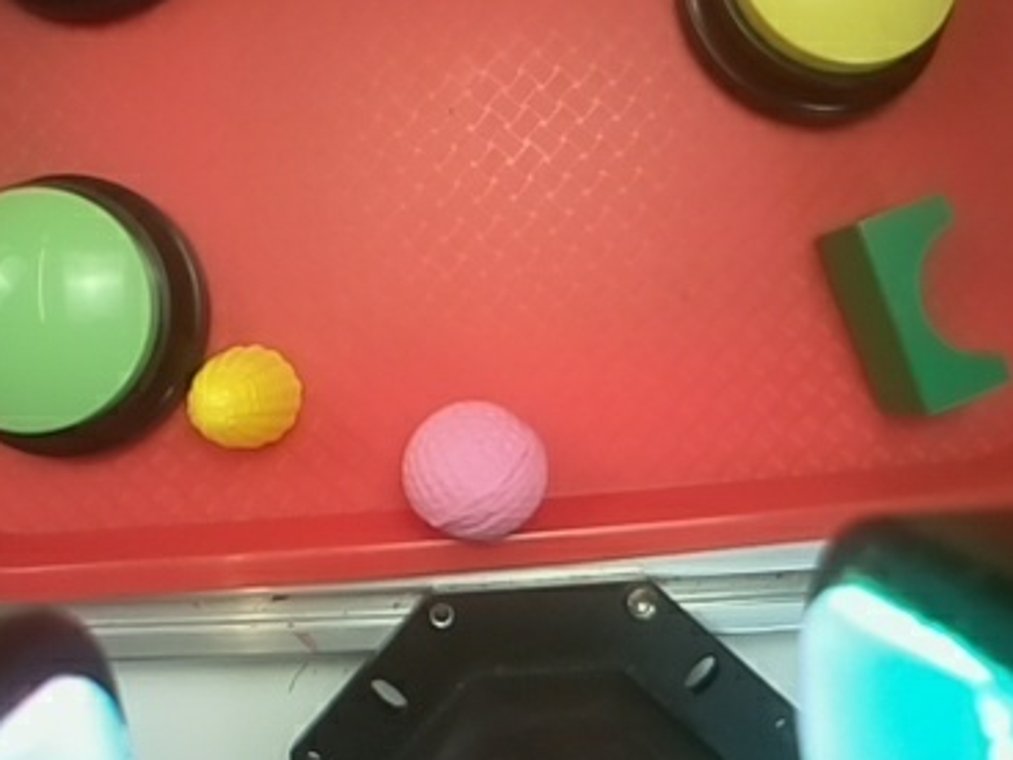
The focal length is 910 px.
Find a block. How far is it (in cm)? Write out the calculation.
Position in the image: (907, 304)
Edges: (879, 216), (949, 410)
Size in pixels = √((949 - 879)² + (410 - 216)²) = 206 px
True size ≈ 6.2 cm
Distance = focal length · true size / size in pixels = 910 · 6.2 / 206 = 27.4 cm
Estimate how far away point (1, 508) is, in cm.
28.8
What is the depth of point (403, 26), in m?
0.30
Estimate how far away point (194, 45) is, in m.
0.29
